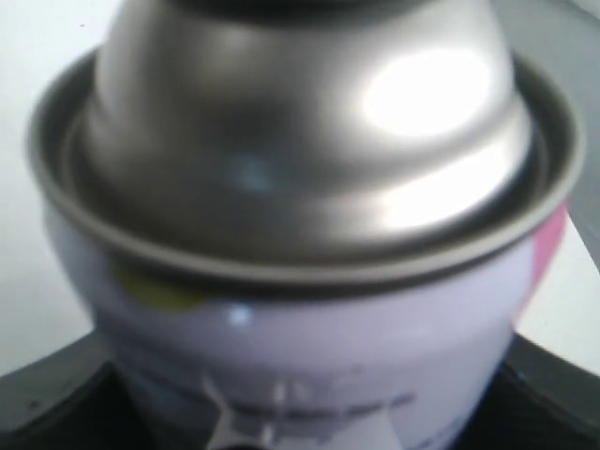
Measured from the camera, the farther of point 568,286 and point 28,233 is point 28,233.
From the viewpoint of this photo, point 595,343 is one hundred sixty-three millimetres away.
Between point 37,277 and point 539,334, the one more in the foreground is point 539,334.
As far as I can tell, point 572,332 is one hundred sixty-six millimetres from the camera.
As the crow flies, point 37,316 to point 37,277 is twenty-one millimetres.
The vector from point 539,334 to point 595,343 has a length of eighteen millimetres.
Relative to the camera, point 37,316 sits at a depth of one hundred eighty-four millimetres.
